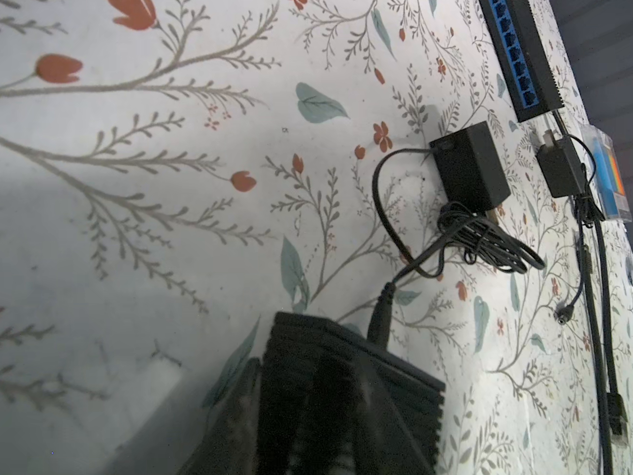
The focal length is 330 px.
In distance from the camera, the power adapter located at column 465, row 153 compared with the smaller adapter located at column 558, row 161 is closer.
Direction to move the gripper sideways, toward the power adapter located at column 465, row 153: right.
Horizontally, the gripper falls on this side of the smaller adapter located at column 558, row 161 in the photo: left
